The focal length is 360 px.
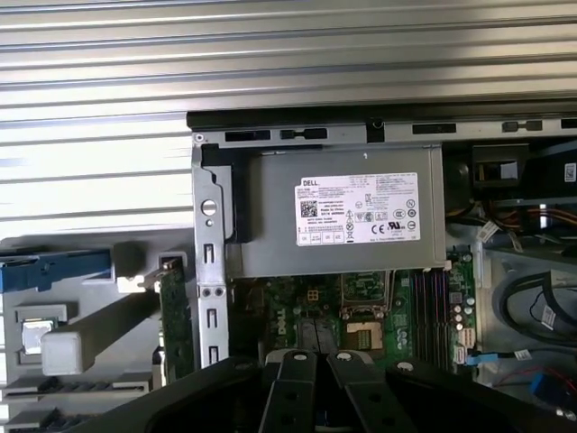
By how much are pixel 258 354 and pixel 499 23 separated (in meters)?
0.404

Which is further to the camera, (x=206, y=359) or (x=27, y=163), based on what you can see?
(x=27, y=163)

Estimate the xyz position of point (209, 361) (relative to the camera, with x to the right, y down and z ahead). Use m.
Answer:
(-0.047, 0.083, 0.208)

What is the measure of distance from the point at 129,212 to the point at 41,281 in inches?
5.62

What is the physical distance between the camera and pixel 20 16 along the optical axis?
37.3 centimetres

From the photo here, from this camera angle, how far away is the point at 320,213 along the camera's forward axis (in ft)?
0.731

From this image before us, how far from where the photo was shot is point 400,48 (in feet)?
1.220

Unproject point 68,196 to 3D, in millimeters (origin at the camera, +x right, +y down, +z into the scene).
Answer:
(-236, -26, 377)

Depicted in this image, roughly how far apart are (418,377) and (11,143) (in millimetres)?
450

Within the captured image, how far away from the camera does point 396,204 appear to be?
0.223 m

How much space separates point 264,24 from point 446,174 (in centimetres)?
24.9

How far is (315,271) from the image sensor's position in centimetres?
22.3

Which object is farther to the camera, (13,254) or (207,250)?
(13,254)

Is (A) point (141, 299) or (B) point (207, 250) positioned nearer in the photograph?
(B) point (207, 250)

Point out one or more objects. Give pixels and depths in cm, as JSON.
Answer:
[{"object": "motherboard", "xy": [297, 308], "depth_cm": 35.9}, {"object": "power supply", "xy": [342, 217], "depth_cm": 22.3}]

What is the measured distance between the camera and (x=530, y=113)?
214mm

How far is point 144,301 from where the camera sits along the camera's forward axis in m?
0.363

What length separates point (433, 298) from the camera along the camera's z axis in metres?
0.363
